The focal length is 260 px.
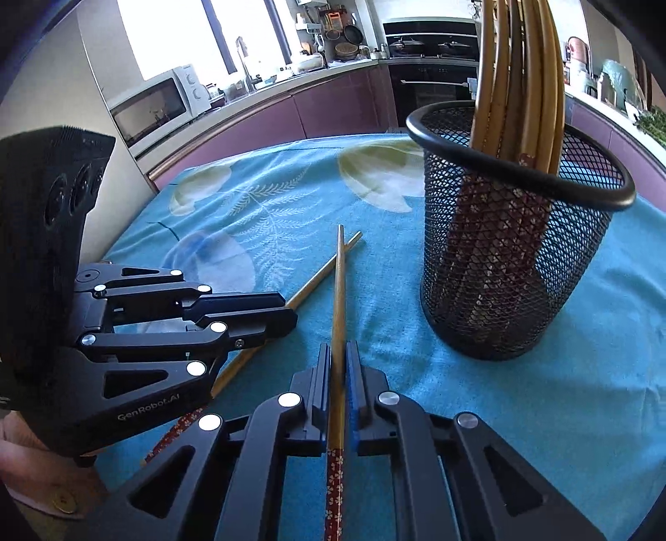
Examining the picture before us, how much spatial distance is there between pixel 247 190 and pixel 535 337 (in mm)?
290

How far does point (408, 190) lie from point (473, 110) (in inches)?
4.66

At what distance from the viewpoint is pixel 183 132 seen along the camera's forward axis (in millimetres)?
519

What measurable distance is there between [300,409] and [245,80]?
5.484 ft

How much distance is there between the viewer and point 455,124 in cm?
8.7

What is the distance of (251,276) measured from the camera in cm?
18.2

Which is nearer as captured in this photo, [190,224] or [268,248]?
[268,248]

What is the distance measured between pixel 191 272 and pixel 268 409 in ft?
0.586

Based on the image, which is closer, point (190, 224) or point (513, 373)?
point (513, 373)

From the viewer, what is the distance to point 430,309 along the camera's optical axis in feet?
0.403

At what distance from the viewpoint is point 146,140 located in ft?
1.837

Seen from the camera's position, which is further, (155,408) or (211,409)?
(211,409)

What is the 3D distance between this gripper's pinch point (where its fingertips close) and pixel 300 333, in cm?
2.5

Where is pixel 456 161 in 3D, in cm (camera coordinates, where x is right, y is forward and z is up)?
(3.0, 5.2, 3.1)

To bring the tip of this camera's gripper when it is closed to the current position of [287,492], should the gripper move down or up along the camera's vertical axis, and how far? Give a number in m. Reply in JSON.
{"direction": "down", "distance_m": 0.056}

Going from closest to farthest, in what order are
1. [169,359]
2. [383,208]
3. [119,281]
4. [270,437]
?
[270,437] → [169,359] → [119,281] → [383,208]

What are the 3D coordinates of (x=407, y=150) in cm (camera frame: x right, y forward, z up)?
(7.7, 23.2, 14.4)

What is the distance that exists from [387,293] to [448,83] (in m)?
2.264

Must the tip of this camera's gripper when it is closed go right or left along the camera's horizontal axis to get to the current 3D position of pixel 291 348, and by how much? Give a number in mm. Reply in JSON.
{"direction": "left", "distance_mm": 24}

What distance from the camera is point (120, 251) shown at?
291 mm

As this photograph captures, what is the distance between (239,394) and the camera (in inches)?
4.90

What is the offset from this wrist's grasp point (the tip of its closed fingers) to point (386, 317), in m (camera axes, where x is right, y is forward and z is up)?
(0.027, 0.006, 0.021)

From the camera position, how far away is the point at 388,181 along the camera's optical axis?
0.716ft

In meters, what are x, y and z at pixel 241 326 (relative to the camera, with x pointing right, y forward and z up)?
(-0.045, 0.118, -0.019)

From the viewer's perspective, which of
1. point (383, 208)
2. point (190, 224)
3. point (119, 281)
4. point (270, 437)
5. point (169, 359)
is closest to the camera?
point (270, 437)

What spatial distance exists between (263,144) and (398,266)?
882 mm

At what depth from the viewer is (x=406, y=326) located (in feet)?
0.422
